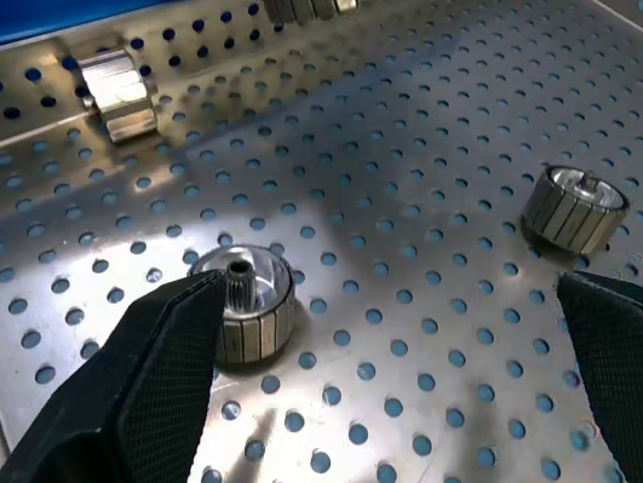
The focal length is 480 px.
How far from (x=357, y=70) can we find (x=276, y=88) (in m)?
0.047

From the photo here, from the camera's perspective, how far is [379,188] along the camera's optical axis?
0.215 m

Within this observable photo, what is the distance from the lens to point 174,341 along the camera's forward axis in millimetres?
75

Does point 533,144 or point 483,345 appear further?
point 533,144

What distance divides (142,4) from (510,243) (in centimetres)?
19.2

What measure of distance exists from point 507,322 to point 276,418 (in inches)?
3.72

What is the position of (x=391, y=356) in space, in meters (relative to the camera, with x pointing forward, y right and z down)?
(0.172, 0.025, 0.042)

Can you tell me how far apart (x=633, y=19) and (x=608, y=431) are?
32.7cm

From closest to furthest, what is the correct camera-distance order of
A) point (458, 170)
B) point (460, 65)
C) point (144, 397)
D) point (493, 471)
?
point (144, 397), point (493, 471), point (458, 170), point (460, 65)

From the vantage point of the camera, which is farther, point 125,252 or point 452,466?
point 125,252

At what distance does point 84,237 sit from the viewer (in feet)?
0.618

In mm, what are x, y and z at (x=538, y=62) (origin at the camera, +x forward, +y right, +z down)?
(277, 129, -107)

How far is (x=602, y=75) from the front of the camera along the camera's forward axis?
27.6cm

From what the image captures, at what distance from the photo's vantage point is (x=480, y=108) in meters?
0.251

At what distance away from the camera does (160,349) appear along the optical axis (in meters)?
0.070

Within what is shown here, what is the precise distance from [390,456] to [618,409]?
0.089 metres

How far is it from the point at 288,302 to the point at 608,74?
24.6 centimetres

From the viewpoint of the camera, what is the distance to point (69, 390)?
0.063m

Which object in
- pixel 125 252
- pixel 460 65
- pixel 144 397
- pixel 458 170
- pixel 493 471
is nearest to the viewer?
pixel 144 397

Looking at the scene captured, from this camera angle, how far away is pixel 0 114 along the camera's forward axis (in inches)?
7.98

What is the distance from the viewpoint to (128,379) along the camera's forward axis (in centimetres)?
6.3

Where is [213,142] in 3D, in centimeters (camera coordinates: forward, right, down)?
(22.2, -5.0, -4.6)

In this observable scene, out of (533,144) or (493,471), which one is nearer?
(493,471)
